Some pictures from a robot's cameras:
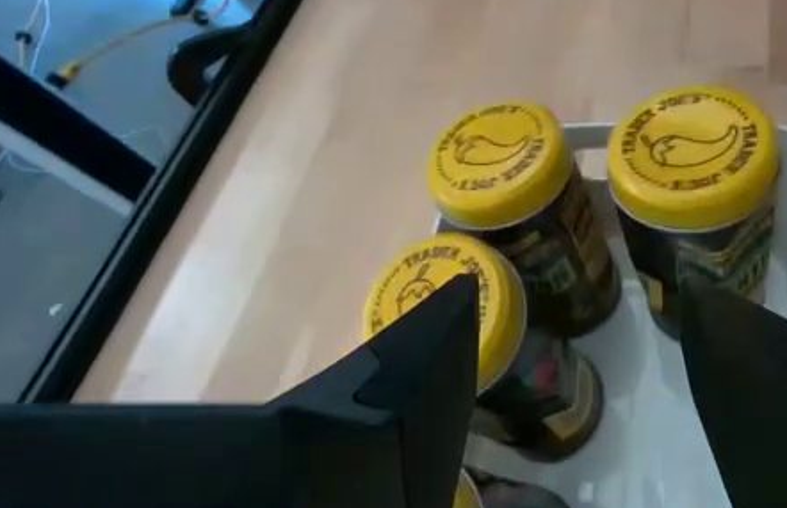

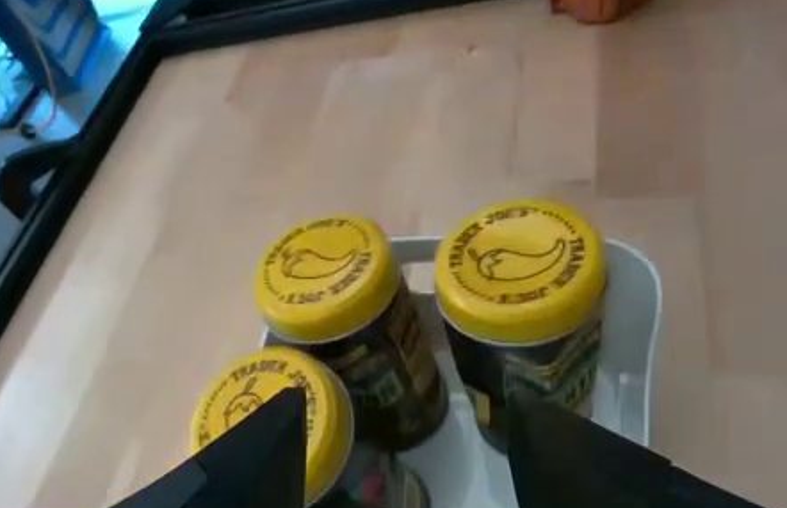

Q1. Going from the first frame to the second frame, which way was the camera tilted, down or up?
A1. up

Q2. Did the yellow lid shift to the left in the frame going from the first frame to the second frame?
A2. yes

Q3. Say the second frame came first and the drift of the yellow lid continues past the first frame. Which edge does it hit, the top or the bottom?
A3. the top

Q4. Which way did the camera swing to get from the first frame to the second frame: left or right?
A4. right

